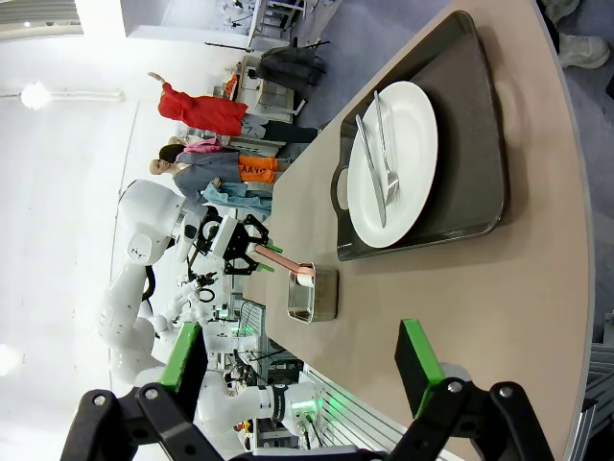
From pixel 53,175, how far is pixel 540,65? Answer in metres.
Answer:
5.328 m
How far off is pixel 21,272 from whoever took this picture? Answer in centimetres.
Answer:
368.5 cm
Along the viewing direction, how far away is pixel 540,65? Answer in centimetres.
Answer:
26.6 cm
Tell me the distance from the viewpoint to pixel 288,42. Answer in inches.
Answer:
182.7 in
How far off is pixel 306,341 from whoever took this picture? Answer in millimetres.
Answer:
847 mm
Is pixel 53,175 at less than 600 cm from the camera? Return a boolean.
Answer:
True
